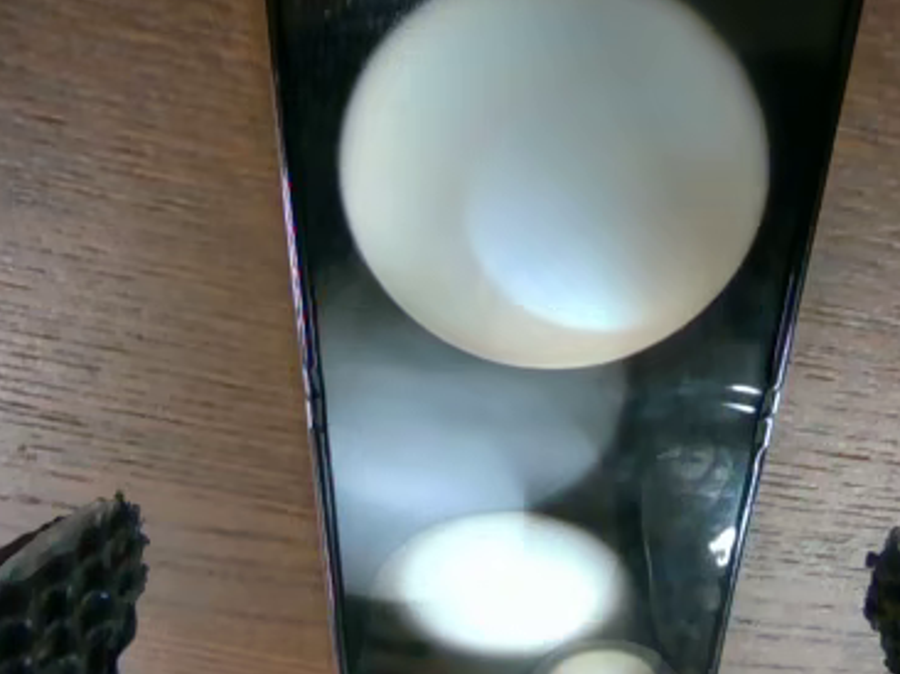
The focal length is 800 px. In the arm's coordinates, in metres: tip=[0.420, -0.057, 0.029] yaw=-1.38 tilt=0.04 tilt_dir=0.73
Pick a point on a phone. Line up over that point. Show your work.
Phone: pixel (542, 431)
Going straight down, the gripper lands at: (523, 417)
Error right in the picture ~ 0.003 m
Error up in the picture ~ -0.003 m
Picture right, in the arm's axes = (cos(yaw), sin(yaw)) = (cos(-1.38), sin(-1.38)) = (0.190, -0.982)
Picture up, in the arm's axes = (-sin(yaw), cos(yaw)) = (0.982, 0.190)
Move = error right * picture right + error up * picture up = 0.003 * (0.190, -0.982) + (-0.003) * (0.982, 0.190) = (-0.002, -0.004) m
Goal = tip + move = (0.420, -0.057) + (-0.002, -0.004) = (0.418, -0.061) m
Distance to move = sqrt((-0.002)**2 + (-0.004)**2) = 0.004 m
Already lined up (within 0.02 m)? 0.004 < 0.02, so yes
